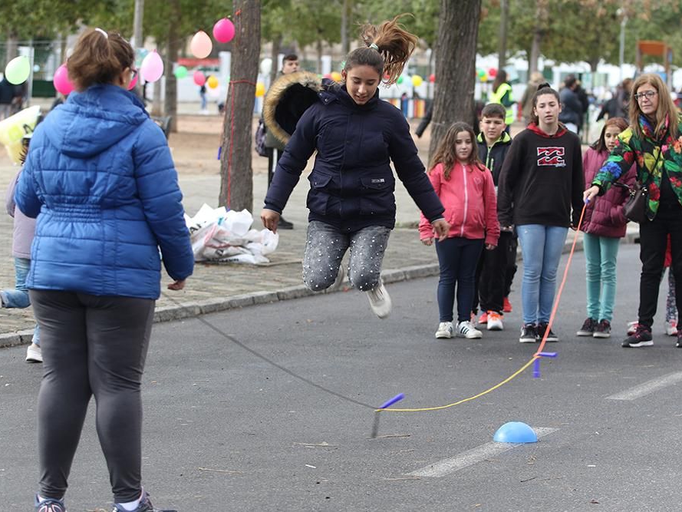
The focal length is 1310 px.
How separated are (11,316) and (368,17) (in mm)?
48075

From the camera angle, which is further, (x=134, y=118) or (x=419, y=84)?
(x=419, y=84)

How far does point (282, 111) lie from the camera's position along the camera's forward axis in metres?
7.78

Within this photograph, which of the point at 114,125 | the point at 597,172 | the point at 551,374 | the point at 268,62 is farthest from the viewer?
the point at 268,62

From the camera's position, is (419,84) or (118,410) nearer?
(118,410)

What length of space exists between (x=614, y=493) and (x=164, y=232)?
2180mm

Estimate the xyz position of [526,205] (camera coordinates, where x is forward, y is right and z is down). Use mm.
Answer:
(9329, 1322, -361)

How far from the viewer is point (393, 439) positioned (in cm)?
639

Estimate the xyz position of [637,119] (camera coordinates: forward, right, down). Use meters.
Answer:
(9.09, 2.06, -0.95)

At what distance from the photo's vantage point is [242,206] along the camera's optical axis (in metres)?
14.5

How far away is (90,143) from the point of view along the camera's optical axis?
458 cm

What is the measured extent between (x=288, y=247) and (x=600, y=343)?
5522 millimetres

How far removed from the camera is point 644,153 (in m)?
9.08

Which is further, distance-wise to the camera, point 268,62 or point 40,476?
point 268,62

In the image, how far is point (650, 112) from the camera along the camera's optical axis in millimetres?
9015

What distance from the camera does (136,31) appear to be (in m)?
29.2

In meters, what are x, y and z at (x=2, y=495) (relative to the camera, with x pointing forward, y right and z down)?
(5.32, -1.37, 0.97)

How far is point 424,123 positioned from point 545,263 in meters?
10.4

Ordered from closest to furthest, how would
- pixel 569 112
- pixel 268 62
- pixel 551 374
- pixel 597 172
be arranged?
pixel 551 374, pixel 597 172, pixel 569 112, pixel 268 62

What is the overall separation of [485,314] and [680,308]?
1.56m

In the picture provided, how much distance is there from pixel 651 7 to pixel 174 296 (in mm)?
38840

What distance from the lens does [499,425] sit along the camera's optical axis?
6.72m

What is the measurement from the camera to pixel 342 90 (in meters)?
7.20
